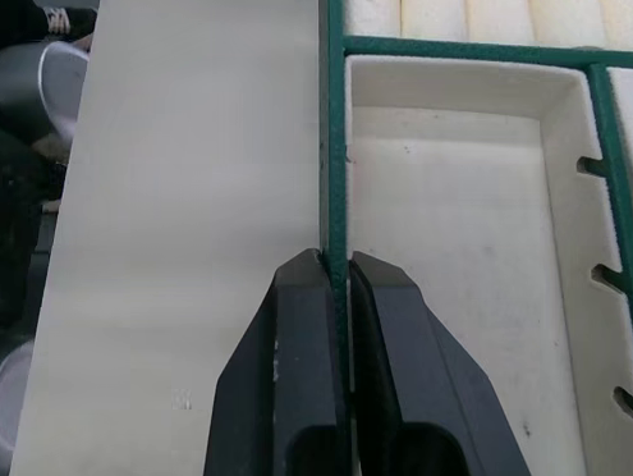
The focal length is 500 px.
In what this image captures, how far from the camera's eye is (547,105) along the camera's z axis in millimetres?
122

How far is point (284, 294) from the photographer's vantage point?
0.074 m

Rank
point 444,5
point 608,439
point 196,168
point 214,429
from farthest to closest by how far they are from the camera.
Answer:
1. point 196,168
2. point 444,5
3. point 608,439
4. point 214,429

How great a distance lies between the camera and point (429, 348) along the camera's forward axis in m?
0.067

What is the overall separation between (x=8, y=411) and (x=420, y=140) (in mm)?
304

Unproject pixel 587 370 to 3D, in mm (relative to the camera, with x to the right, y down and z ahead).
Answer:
(56, 28, 107)

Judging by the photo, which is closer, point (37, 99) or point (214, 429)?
point (214, 429)

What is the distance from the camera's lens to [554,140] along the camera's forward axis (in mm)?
122

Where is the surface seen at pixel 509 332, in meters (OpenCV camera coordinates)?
(0.043, 0.021, 0.114)

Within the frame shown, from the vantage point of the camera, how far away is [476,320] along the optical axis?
0.114 metres

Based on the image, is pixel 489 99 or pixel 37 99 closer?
pixel 489 99

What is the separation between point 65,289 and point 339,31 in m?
0.175

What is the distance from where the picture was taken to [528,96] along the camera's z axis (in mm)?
121

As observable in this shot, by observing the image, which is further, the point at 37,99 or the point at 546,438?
the point at 37,99

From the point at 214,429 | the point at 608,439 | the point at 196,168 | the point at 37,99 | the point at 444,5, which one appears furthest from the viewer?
the point at 37,99

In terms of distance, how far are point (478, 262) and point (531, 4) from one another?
67 mm

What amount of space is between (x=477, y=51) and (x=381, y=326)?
7.4 centimetres

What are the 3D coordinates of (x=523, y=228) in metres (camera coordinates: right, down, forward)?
(0.049, -0.002, 0.122)

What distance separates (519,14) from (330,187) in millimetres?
71

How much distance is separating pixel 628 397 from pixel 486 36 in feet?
0.274

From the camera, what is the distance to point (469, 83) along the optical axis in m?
0.118

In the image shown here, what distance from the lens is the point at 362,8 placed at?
11.6 cm

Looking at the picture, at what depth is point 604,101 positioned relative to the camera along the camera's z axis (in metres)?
0.111
